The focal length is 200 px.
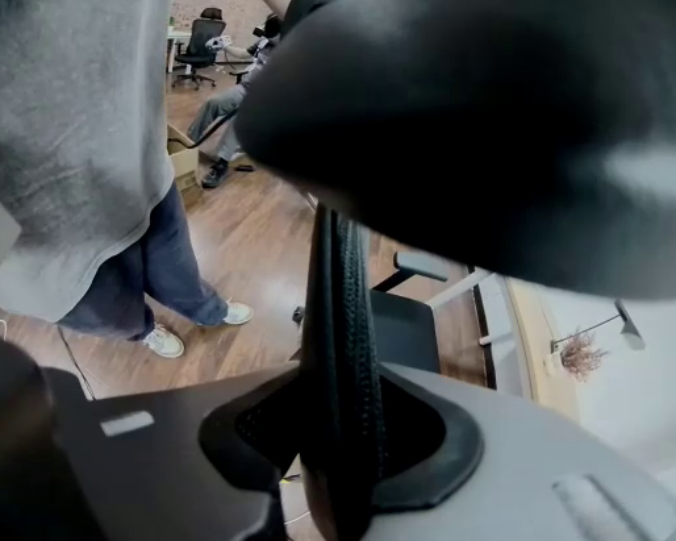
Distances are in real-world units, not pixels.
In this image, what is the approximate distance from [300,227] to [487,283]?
6.467 ft

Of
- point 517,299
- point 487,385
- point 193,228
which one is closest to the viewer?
point 517,299

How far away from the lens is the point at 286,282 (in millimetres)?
1088

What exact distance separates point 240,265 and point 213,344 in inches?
16.85

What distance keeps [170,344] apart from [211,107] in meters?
1.641

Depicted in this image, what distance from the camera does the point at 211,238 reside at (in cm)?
101.6

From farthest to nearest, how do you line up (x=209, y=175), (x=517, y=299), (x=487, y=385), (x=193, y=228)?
(x=487, y=385)
(x=209, y=175)
(x=193, y=228)
(x=517, y=299)

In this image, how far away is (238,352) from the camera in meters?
0.804

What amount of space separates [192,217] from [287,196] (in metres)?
0.694

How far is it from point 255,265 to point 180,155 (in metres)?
0.769

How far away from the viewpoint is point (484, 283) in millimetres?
1860

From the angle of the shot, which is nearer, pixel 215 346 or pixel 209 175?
pixel 215 346

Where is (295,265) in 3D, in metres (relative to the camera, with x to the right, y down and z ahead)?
(-0.254, -0.031, 1.168)

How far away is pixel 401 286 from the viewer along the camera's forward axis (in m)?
1.483

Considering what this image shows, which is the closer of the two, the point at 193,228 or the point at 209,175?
the point at 193,228

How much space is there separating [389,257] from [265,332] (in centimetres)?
112.4

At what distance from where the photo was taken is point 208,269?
927mm

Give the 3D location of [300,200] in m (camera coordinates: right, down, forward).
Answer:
(-0.296, -0.545, 1.493)

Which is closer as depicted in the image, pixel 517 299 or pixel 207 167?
pixel 517 299

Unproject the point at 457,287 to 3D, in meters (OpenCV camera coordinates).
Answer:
(0.750, 0.111, 1.135)

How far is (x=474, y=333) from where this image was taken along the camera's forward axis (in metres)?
1.610

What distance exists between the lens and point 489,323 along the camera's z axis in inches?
62.80

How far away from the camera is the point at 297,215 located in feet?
4.589
